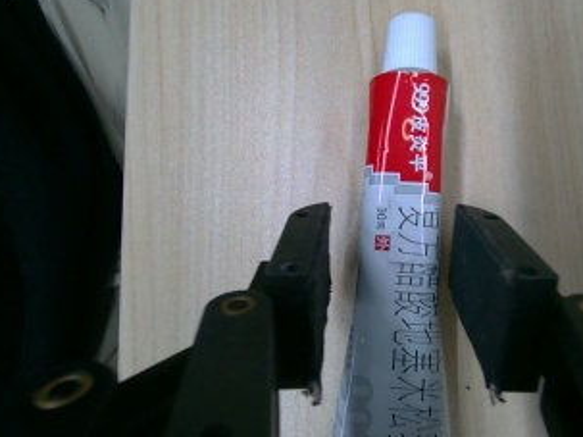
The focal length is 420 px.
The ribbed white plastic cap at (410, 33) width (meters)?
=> The true width of the ribbed white plastic cap at (410, 33) is 0.013 meters.
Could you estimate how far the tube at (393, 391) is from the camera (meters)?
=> The tube at (393, 391) is at a depth of 0.101 meters.
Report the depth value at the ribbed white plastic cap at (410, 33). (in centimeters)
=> Measured from the camera, the ribbed white plastic cap at (410, 33) is 11.3 centimeters away.
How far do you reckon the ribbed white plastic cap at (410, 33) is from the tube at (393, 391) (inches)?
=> Between the ribbed white plastic cap at (410, 33) and the tube at (393, 391), the distance is 3.6 inches.
